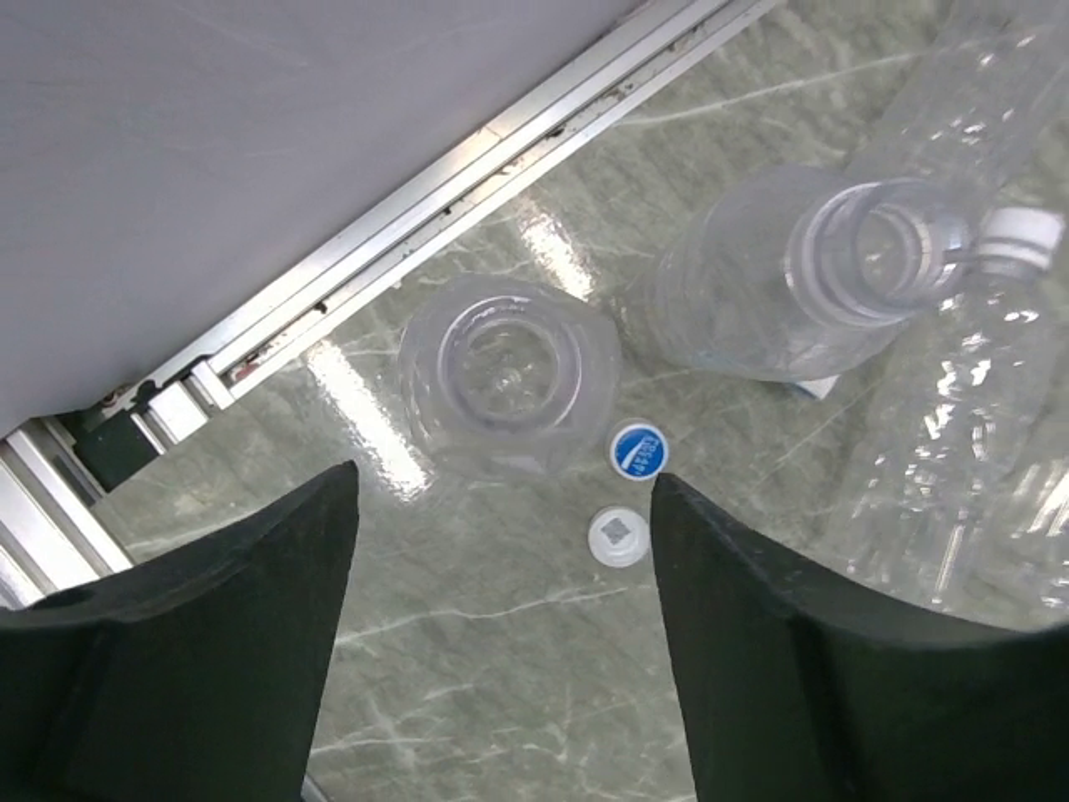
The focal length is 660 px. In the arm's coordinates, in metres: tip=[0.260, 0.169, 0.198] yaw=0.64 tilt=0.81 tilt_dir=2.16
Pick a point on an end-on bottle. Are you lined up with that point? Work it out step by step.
End-on bottle: at (506, 376)
Going straight down, the gripper lands at: (502, 414)
Gap right in the image ≈ 0.002 m
Gap up in the image ≈ 0.020 m
Image right, in the arm's axes = (cos(yaw), sin(yaw)) = (cos(0.64), sin(0.64)) = (0.802, 0.597)
Image up, in the arm's axes = (-sin(yaw), cos(yaw)) = (-0.597, 0.802)
Move = gap right × image right + gap up × image up = 0.002 × (0.802, 0.597) + 0.020 × (-0.597, 0.802) = (-0.010, 0.017) m
Goal = tip + move = (0.260, 0.169) + (-0.010, 0.017) = (0.250, 0.186) m
Distance to move = √((-0.010)² + 0.017²) = 0.01972 m
Lined up (within 0.02 m)? 0.01972 < 0.02, so yes
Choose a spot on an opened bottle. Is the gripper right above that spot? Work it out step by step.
Opened bottle: at (785, 284)
Going straight down, the gripper lands at: (502, 414)
Gap right in the image ≈ 0.064 m
Gap up in the image ≈ 0.046 m
Image right, in the arm's axes = (cos(yaw), sin(yaw)) = (cos(0.64), sin(0.64)) = (0.802, 0.597)
Image up, in the arm's axes = (-sin(yaw), cos(yaw)) = (-0.597, 0.802)
Move = gap right × image right + gap up × image up = 0.064 × (0.802, 0.597) + 0.046 × (-0.597, 0.802) = (0.024, 0.075) m
Goal = tip + move = (0.260, 0.169) + (0.024, 0.075) = (0.284, 0.244) m
Distance to move = √(0.024² + 0.075²) = 0.079 m
Lined up (within 0.02 m)? 0.079 ≥ 0.02, so no
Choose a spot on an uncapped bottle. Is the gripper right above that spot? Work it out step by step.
Uncapped bottle: at (752, 309)
Going straight down, the gripper lands at: (502, 414)
Gap right in the image ≈ 0.063 m
Gap up in the image ≈ 0.041 m
Image right, in the arm's axes = (cos(yaw), sin(yaw)) = (cos(0.64), sin(0.64)) = (0.802, 0.597)
Image up, in the arm's axes = (-sin(yaw), cos(yaw)) = (-0.597, 0.802)
Move = gap right × image right + gap up × image up = 0.063 × (0.802, 0.597) + 0.041 × (-0.597, 0.802) = (0.026, 0.070) m
Goal = tip + move = (0.260, 0.169) + (0.026, 0.070) = (0.286, 0.239) m
Distance to move = √(0.026² + 0.070²) = 0.075 m
Lined up (within 0.02 m)? 0.075 ≥ 0.02, so no
